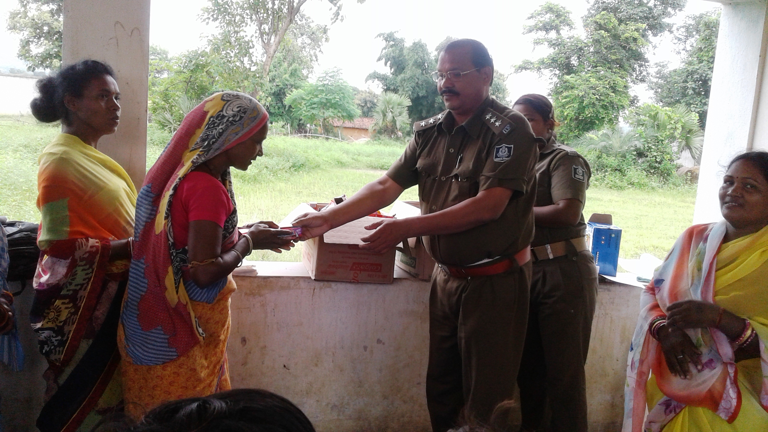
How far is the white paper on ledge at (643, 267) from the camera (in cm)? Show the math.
Opposite edges: (618, 258), (653, 274)
Physical size ≈ 24.7 cm
Apparent size = √((653 - 618)² + (274 - 258)²) = 38 px
Focal length ≈ 520 px
Distance from the camera = focal length · physical size / apparent size = 520 · 24.7 / 38 = 338.0 cm
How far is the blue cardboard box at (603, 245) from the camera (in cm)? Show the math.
Opposite edges: (607, 214), (600, 274)
Physical size ≈ 35.5 cm
Apparent size = √((607 - 600)² + (274 - 214)²) = 60 px
Distance from the camera = focal length · physical size / apparent size = 520 · 35.5 / 60 = 307.7 cm
